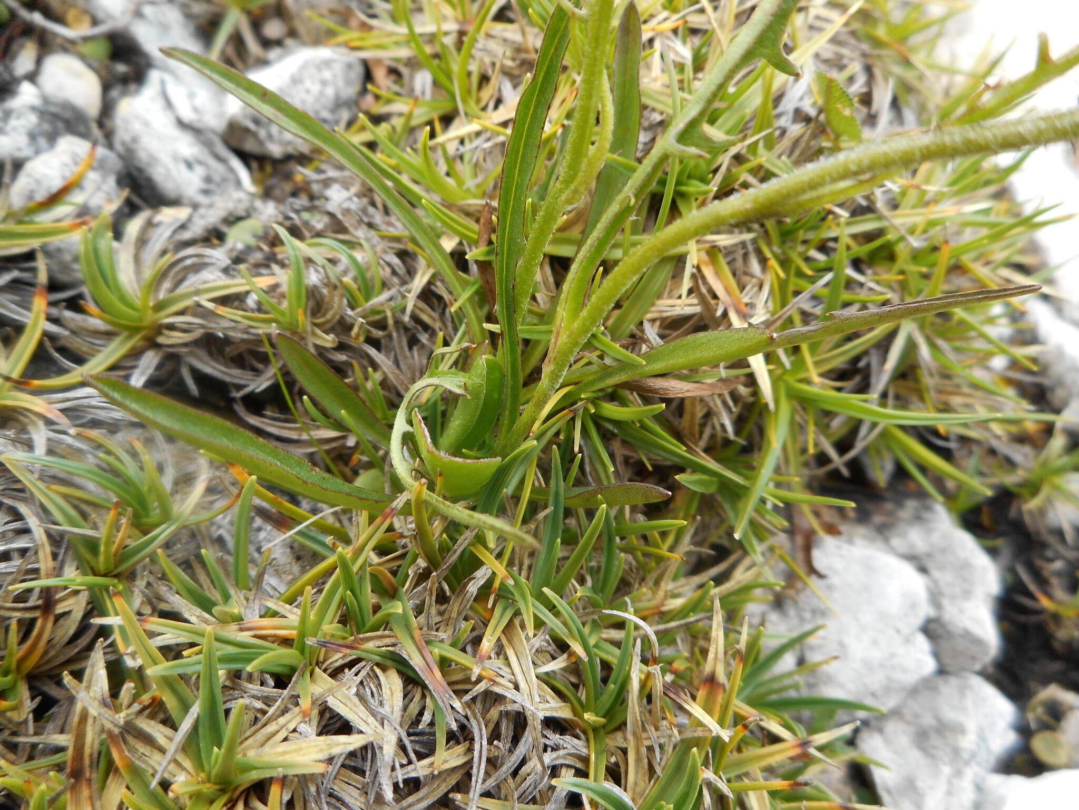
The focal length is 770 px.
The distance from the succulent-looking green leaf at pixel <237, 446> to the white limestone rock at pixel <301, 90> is 8.6 cm.
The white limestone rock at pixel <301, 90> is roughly 1.8 cm across.
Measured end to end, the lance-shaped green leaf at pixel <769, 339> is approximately 6.2 cm.
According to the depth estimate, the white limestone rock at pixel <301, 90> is 15.8 cm from the camera.
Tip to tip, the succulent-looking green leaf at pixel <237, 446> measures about 4.4 cm.
